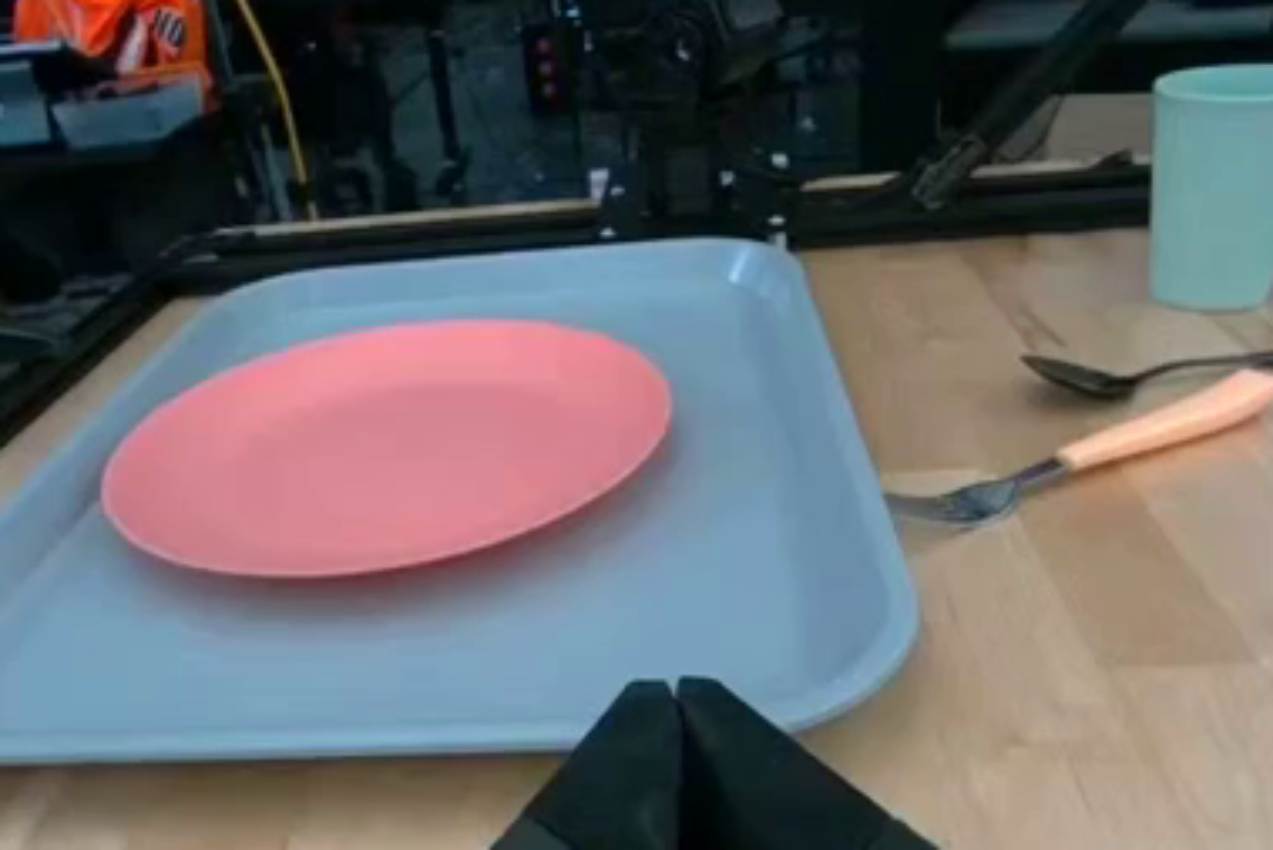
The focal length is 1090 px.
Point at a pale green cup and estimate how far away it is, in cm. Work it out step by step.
Pixel: (1241, 112)
Edges: (1247, 65), (1247, 307)
Size in pixels = 307 - 65 = 242 px
Real size ≈ 12.2 cm
Distance from the camera = focal length · real size / size in pixels = 1090 · 12.2 / 242 = 55.0 cm
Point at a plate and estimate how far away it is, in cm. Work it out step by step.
Pixel: (391, 445)
Edges: (106, 504), (666, 392)
Size in pixels = √((666 - 106)² + (504 - 392)²) = 571 px
Real size ≈ 23.9 cm
Distance from the camera = focal length · real size / size in pixels = 1090 · 23.9 / 571 = 45.6 cm
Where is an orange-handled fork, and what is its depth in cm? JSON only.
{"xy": [1224, 404], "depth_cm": 44.7}
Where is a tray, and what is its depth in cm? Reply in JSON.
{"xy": [68, 650], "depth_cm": 39.1}
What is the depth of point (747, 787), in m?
0.080
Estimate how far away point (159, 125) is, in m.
1.748
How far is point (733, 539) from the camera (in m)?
0.410
